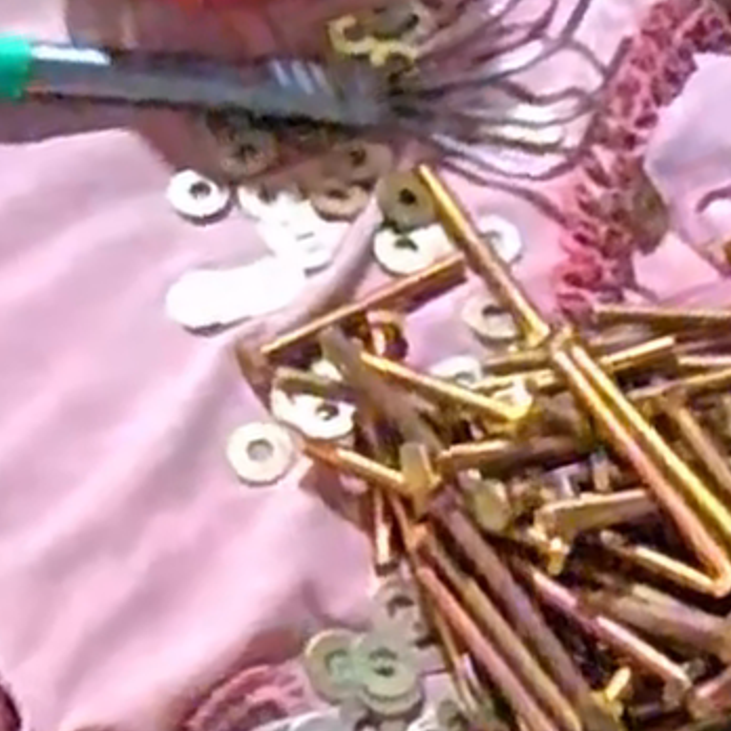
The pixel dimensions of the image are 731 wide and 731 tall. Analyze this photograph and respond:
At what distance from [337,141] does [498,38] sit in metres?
0.101

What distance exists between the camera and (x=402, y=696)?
53.3 cm

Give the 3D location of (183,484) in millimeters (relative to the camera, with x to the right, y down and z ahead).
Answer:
(-69, 45, 568)

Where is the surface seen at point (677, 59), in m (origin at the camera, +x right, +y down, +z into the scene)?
(0.142, -0.140, 0.707)

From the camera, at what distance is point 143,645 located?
1.739ft

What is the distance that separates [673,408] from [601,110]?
0.187 meters

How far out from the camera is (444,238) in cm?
64.1

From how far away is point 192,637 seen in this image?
0.532 meters

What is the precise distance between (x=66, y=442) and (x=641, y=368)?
0.723 ft

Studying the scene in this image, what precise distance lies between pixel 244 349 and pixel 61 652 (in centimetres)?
14.1

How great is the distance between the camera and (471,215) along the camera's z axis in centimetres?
66.2

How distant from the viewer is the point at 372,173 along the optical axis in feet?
2.185

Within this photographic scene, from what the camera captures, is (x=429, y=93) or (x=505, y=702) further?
(x=429, y=93)

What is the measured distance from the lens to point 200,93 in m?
0.667

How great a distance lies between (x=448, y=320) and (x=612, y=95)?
5.48 inches

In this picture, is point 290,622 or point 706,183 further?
point 706,183

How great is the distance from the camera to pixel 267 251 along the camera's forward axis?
64.2 cm

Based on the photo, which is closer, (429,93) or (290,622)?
(290,622)

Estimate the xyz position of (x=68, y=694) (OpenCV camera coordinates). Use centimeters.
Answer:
(-10.4, 11.5, 52.2)

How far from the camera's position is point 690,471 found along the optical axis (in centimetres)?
53.6

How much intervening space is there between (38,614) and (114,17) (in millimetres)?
330
